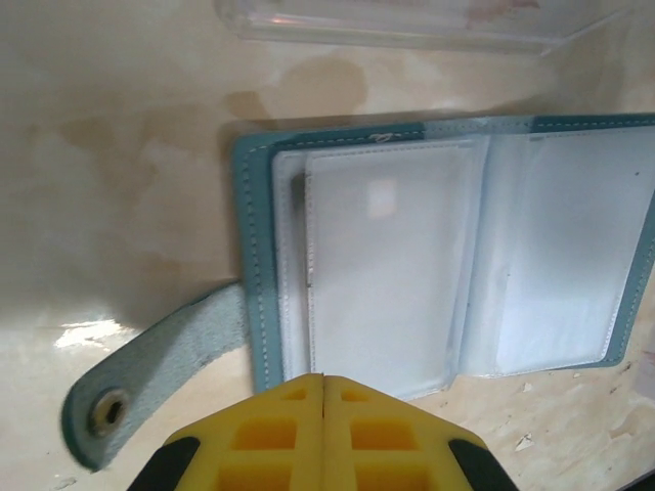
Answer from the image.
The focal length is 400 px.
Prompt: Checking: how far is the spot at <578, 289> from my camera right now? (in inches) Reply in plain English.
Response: Maybe 5.9 inches.

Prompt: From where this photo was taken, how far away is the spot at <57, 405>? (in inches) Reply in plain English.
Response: That's 4.3 inches.

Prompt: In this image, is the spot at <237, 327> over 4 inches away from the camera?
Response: yes

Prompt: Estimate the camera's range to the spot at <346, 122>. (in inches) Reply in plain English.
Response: 4.4 inches, roughly.

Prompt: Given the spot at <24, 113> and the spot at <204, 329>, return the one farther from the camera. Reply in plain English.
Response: The spot at <204, 329>, by depth.

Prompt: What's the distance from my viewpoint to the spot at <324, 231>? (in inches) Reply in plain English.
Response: 4.4 inches.

